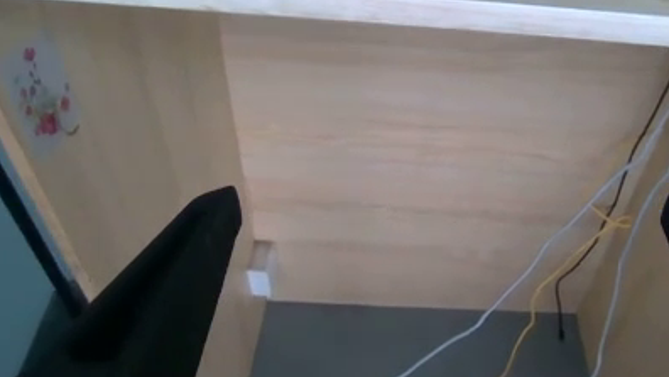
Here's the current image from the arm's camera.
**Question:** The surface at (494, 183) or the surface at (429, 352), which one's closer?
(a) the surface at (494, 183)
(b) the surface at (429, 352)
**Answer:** (a) the surface at (494, 183)

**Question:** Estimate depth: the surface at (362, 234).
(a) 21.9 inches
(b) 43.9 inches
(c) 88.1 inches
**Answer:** (b) 43.9 inches

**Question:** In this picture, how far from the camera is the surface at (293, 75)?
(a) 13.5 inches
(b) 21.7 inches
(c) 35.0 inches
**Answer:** (c) 35.0 inches

